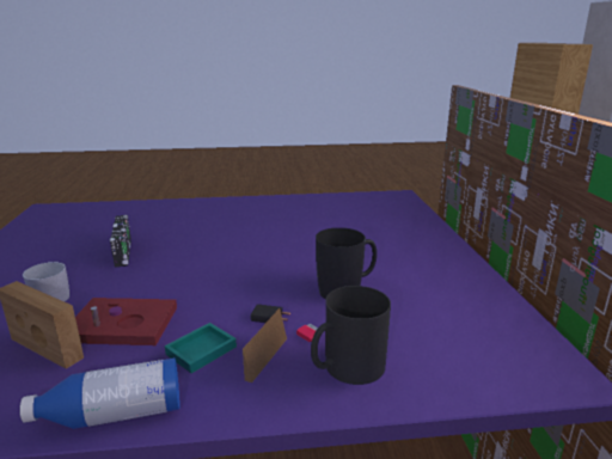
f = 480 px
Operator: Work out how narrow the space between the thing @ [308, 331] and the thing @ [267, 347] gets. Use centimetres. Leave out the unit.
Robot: 1.9
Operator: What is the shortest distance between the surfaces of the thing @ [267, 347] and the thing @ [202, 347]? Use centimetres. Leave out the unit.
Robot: 5.2
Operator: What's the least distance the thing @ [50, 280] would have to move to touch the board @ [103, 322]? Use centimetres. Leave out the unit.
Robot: 6.2
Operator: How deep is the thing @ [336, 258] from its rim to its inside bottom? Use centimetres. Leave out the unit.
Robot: 11.2
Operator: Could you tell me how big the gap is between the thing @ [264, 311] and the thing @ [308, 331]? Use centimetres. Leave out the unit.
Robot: 3.1
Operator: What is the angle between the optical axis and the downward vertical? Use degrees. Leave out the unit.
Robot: 68
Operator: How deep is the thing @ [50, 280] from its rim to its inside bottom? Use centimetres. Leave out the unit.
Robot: 5.1
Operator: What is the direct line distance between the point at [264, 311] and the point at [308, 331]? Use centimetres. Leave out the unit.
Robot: 9.2
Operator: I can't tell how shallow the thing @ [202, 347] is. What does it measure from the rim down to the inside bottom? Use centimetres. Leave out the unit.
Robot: 1.1
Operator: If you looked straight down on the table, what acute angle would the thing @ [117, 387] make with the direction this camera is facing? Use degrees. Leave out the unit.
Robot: 75
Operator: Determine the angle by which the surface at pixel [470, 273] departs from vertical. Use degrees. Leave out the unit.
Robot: 90
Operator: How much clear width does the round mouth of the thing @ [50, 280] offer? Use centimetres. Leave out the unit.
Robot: 6.6
